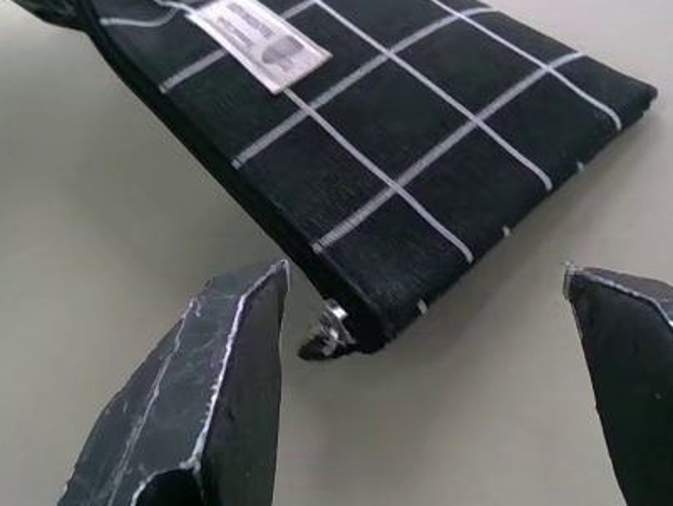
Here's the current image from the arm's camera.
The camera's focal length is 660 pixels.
Given the point at [51, 272] and the point at [330, 327], return the one farther from the camera. Answer: The point at [51, 272].
Given the point at [412, 7] and the point at [655, 240], return the one farther from the camera. Answer: The point at [412, 7].
Given the point at [128, 52] and the point at [657, 294], return the one farther from the camera. Answer: The point at [128, 52].
Camera-to-point at [437, 211] range? Answer: ~0.191 m.
Tell me how far it is between the point at [128, 52] and the point at [655, 240]. Answer: ~0.180 m.
Using depth, how far is the point at [657, 294] from the point at [437, 211]? Answer: ~0.114 m.
